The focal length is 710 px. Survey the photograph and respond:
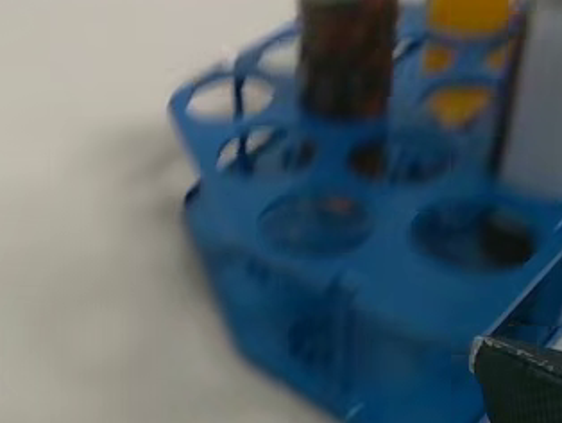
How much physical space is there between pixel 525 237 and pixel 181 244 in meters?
0.10

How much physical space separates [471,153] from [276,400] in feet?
0.26

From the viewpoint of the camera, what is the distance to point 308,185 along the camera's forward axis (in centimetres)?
18.4

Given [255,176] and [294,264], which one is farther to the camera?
[255,176]

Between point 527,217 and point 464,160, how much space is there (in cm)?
2.5

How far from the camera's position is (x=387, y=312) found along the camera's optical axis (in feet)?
0.48

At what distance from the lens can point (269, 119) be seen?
211 millimetres

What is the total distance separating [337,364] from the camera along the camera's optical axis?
173 millimetres

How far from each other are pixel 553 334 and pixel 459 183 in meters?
0.05

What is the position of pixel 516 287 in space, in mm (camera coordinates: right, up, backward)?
(47, -16, -151)

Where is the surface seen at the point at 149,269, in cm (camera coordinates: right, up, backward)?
(-4.1, -1.8, -21.7)

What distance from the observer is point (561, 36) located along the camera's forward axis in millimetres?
161

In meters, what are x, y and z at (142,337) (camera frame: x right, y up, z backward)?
(-0.039, -0.035, -0.195)

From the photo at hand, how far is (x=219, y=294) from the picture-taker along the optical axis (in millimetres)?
207

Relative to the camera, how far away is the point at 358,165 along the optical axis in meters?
0.20

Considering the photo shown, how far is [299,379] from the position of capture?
0.591 ft

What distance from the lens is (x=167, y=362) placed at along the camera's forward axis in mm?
188

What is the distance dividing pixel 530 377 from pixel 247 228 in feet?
0.29

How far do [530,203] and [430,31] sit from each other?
9.9cm
